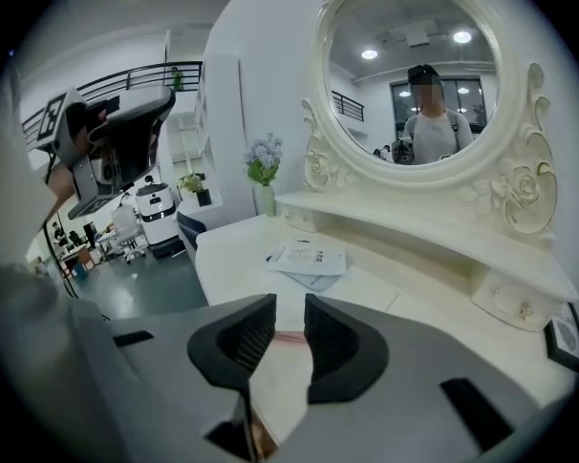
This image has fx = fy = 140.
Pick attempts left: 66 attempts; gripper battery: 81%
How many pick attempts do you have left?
I have 66 pick attempts left.

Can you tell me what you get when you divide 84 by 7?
84 divided by 7 is 12.

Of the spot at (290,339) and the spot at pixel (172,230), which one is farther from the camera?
The spot at pixel (172,230).

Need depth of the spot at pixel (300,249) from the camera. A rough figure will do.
~321 mm.

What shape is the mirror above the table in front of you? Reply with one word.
Oval

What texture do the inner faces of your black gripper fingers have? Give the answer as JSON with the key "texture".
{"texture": "ridged"}

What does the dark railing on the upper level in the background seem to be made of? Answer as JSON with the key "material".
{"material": "metal"}

